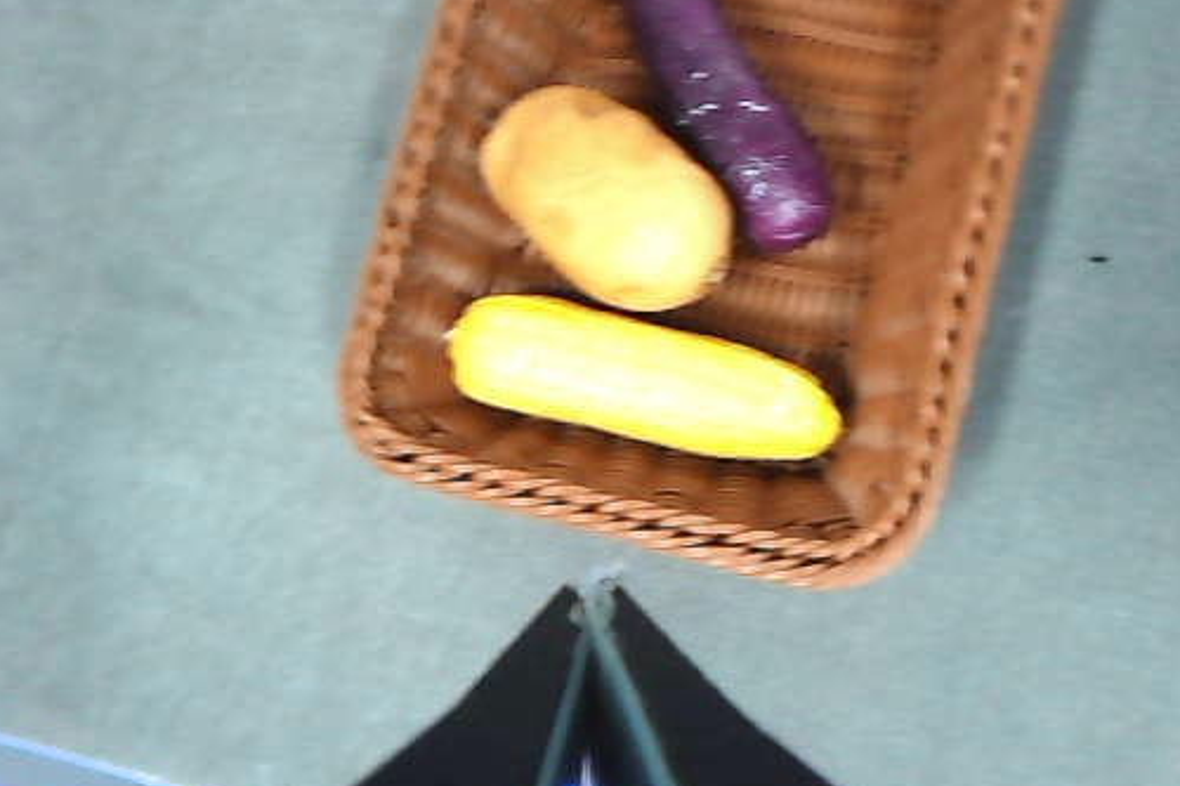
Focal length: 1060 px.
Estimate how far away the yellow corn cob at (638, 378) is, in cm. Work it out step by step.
True size ≈ 13.1 cm
Endpoints: (451, 334), (841, 427)
Apparent size = √((841 - 451)² + (427 - 334)²) = 401 px
Depth = focal length × true size / apparent size = 1060 × 13.1 / 401 = 34.6 cm
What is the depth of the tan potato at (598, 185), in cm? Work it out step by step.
True size ≈ 8.7 cm
Endpoints: (515, 102), (704, 291)
Apparent size = √((704 - 515)² + (291 - 102)²) = 267 px
Depth = focal length × true size / apparent size = 1060 × 8.7 / 267 = 34.5 cm
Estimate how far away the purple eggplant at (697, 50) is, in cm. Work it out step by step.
True size ≈ 2.9 cm
Endpoints: (653, 77), (730, 30)
Apparent size = √((730 - 653)² + (77 - 30)²) = 90 px
Depth = focal length × true size / apparent size = 1060 × 2.9 / 90 = 34.2 cm
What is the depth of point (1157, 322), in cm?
36.4
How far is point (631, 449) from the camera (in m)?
0.364
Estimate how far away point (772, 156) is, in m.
0.339
